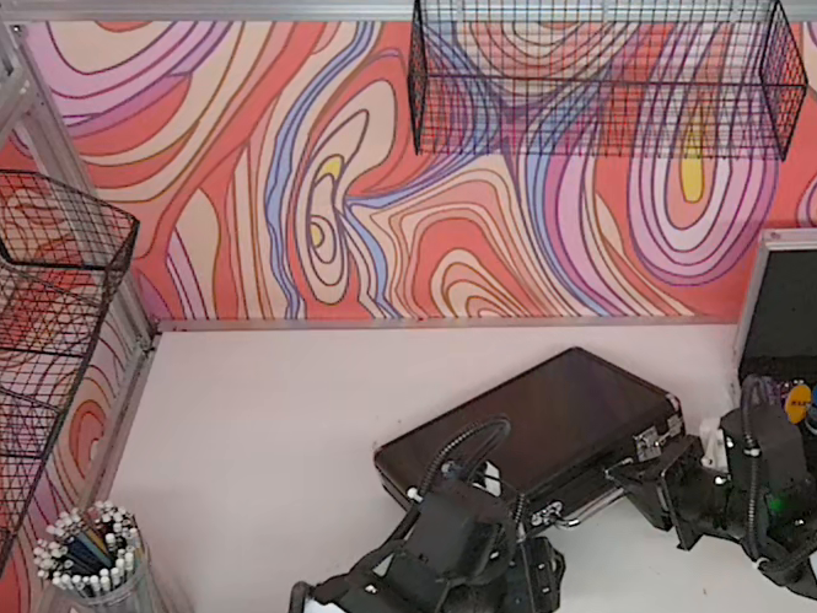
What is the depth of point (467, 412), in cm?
106.0
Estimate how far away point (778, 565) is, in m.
0.73
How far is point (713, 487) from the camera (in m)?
0.83
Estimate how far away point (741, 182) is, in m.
1.11
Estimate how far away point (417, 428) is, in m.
0.93
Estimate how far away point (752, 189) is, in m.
1.11
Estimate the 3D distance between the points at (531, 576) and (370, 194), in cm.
56.7
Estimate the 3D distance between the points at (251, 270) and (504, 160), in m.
0.37
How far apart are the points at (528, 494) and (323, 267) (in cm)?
47.6
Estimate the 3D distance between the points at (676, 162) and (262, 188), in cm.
50.5
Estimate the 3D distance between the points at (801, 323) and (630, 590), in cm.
37.4
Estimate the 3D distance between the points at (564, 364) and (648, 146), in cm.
28.0
